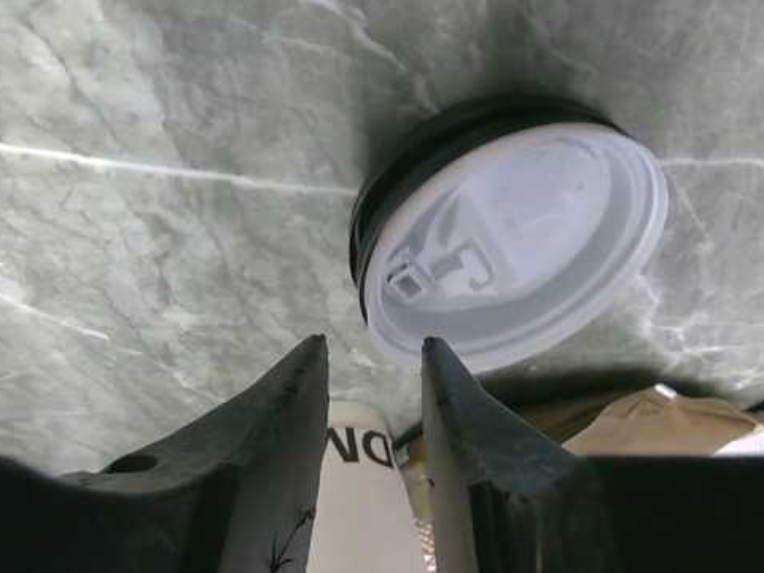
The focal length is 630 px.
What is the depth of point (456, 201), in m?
0.173
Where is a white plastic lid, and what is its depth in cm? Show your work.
Pixel: (519, 242)
Endpoints: (370, 329), (657, 165)
Size in pixels = sqrt((657 - 370)^2 + (329 - 165)^2) = 331 px
Actual size ≈ 9.0 cm
Distance from the camera = focal length * actual size / size in pixels = 630 * 9.0 / 331 = 17.1 cm
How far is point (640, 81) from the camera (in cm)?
17.4
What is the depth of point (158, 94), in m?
0.154
